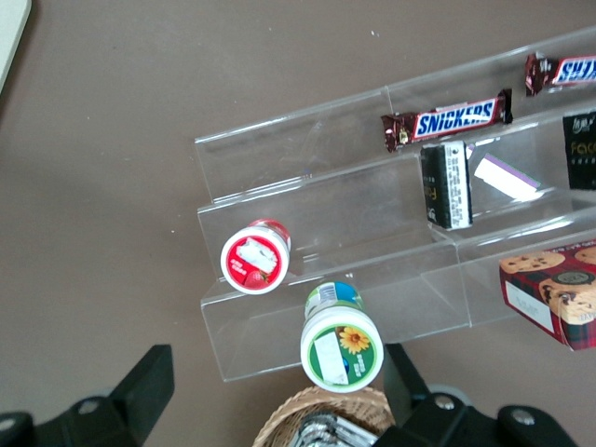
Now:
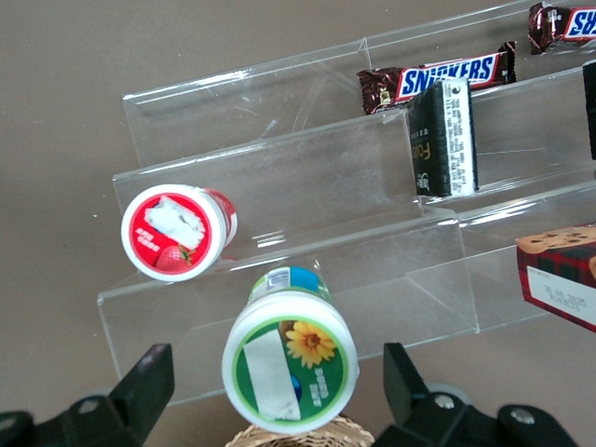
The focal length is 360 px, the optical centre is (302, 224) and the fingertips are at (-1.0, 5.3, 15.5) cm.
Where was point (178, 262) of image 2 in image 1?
[259, 281]
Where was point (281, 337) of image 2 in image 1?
[337, 336]
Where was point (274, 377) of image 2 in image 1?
[332, 359]
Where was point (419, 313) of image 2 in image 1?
[427, 313]
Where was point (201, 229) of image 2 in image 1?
[274, 259]
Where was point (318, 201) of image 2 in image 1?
[351, 226]
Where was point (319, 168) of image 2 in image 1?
[352, 200]
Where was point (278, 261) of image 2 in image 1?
[326, 276]
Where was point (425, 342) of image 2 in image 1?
[431, 333]
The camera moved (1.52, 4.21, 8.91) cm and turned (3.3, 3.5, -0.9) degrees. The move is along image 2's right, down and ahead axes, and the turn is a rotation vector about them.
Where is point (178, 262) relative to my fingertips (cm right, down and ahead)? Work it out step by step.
In image 1: (259, 281)
Lens distortion: small
Without the rotation = (259, 281) rotated by (-3.3, -3.5, 0.9) degrees = (235, 302)
Shift in x = 235 - 178 = 57 px
Pixels from centre = 235 - 302 = -67 px
Depth = (focal length * move right - pixels from centre * move ahead) / shift = (360 * 1.52 - (-67) * 8.91) / 57 = (547.2 - (-596.97)) / 57 = 1144.17 / 57 = 20.1 cm
Right of the camera = (x - centre x) * depth / focal length = (178 - 302) * 20.1 / 360 = -6.9 cm
Down from the camera = (y - centre y) * depth / focal length = (262 - 224) * 20.1 / 360 = 2.1 cm
Offset = (right, down, depth) - fingertips = (-6.9, 2.1, 20.1) - (-1.0, 5.3, 15.5) = (-5.9, -3.2, 4.6) cm
Between the fingers? no
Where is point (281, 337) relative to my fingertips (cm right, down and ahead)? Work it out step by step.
In image 1: (337, 336)
Lens distortion: small
Without the rotation = (337, 336) rotated by (-3.3, -3.5, 0.9) degrees = (313, 359)
Shift in x = 313 - 281 = 32 px
Pixels from centre = 313 - 302 = 11 px
Depth = (focal length * move right - pixels from centre * move ahead) / shift = (360 * 1.52 - 11 * 8.91) / 32 = (547.2 - 98.01) / 32 = 449.19 / 32 = 14.0 cm
Right of the camera = (x - centre x) * depth / focal length = (281 - 302) * 14.0 / 360 = -0.8 cm
Down from the camera = (y - centre y) * depth / focal length = (337 - 224) * 14.0 / 360 = 4.4 cm
Offset = (right, down, depth) - fingertips = (-0.8, 4.4, 14.0) - (-1.0, 5.3, 15.5) = (0.2, -0.9, -1.5) cm
Between the fingers? maybe
